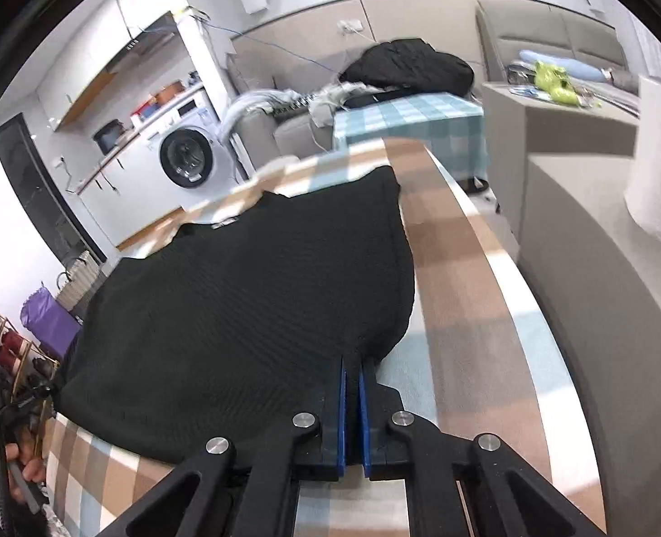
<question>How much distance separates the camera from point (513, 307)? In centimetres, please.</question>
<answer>18.0 cm.</answer>
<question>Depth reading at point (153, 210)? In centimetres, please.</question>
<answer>240.6 cm.</answer>
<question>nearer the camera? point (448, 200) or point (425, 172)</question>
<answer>Point (448, 200).</answer>
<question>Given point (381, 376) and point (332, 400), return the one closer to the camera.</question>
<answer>Point (332, 400).</answer>
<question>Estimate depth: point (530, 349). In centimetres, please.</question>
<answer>15.1 cm.</answer>
